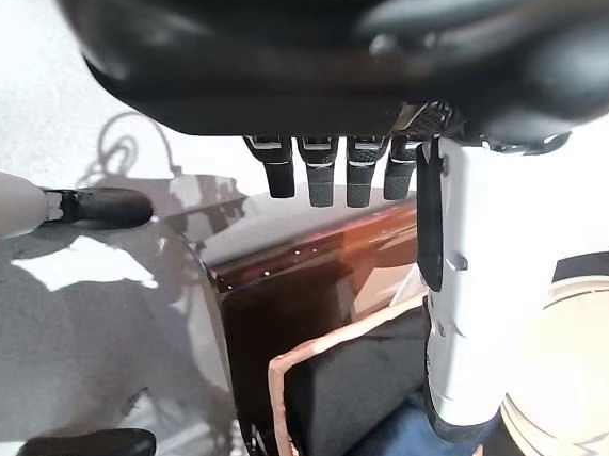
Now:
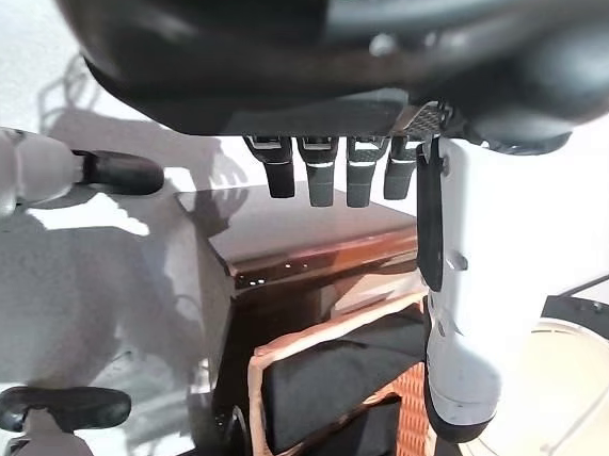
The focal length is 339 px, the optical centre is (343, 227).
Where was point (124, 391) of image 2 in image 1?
[146, 429]
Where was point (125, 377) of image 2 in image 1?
[145, 415]
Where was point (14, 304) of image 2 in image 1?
[19, 354]
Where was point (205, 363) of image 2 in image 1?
[226, 389]
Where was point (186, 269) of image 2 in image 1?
[191, 293]
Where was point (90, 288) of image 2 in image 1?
[94, 327]
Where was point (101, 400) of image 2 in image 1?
[123, 441]
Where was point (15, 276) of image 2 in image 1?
[16, 326]
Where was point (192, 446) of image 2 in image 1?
out of view
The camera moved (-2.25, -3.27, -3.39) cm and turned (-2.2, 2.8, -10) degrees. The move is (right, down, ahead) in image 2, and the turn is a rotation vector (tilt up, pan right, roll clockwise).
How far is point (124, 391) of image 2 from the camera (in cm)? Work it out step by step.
Match in image 1: (146, 429)
Lens distortion: small
Corrected for the turn = (146, 429) rotated by (2.2, -2.8, 10) degrees = (96, 379)
Disparity in x = 96 - 124 = -28 px
Pixels from centre = 96 - 343 = -247 px
Depth = (focal length * move right - pixels from centre * move ahead) / disparity = (339 * (-2.25) - (-247) * (-3.39)) / (-28) = (-762.75 - 837.33) / (-28) = -1600.08 / (-28) = 57.1 cm
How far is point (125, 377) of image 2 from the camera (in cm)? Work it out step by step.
Match in image 1: (145, 415)
Lens distortion: small
Corrected for the turn = (145, 415) rotated by (2.2, -2.8, 10) degrees = (97, 365)
Disparity in x = 97 - 125 = -28 px
Pixels from centre = 97 - 343 = -246 px
Depth = (focal length * move right - pixels from centre * move ahead) / disparity = (339 * (-2.25) - (-246) * (-3.39)) / (-28) = (-762.75 - 833.94) / (-28) = -1596.69 / (-28) = 57.0 cm
